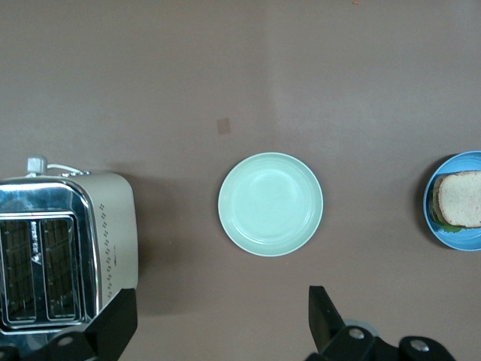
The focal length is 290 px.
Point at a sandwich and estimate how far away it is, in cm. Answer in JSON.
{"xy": [459, 196], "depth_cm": 54.9}
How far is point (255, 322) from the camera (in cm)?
59.4
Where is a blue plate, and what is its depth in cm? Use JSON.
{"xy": [453, 239], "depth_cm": 58.0}
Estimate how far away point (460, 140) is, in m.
0.579
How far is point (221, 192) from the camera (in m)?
0.547
